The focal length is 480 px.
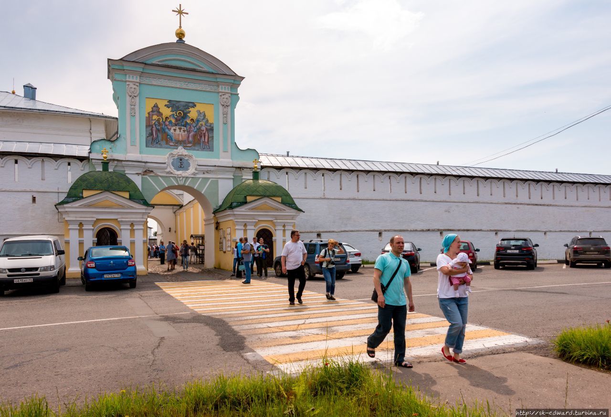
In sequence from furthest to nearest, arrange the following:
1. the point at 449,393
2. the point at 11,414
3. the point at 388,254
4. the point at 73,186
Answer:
the point at 73,186 → the point at 388,254 → the point at 449,393 → the point at 11,414

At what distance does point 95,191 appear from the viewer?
75.8 ft

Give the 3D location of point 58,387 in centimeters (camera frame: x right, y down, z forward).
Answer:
(-274, 199, 534)

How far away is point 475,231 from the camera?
114 ft

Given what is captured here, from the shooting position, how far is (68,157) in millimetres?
26000

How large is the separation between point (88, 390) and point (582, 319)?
28.2 feet

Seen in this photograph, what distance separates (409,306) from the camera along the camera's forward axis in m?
6.41

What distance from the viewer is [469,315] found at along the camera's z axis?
9.88 metres

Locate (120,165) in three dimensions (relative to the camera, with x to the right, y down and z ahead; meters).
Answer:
(-10.00, -2.33, 25.98)

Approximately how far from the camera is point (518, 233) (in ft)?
118

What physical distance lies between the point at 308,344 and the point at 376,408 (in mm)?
3015

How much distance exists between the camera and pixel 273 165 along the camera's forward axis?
98.0ft

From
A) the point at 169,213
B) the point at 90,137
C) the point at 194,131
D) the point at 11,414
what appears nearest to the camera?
the point at 11,414

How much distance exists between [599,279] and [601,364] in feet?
44.7

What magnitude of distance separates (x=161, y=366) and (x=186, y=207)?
38.9 m

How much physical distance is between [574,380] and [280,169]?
83.5 feet

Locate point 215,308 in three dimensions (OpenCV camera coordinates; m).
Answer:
(-2.14, 2.40, 11.53)

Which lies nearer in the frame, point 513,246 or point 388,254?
point 388,254

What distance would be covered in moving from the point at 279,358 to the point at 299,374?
1300mm

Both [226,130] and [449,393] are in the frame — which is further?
[226,130]

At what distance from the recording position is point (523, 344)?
720cm

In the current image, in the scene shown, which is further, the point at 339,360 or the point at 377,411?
the point at 339,360

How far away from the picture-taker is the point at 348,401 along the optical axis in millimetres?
4449
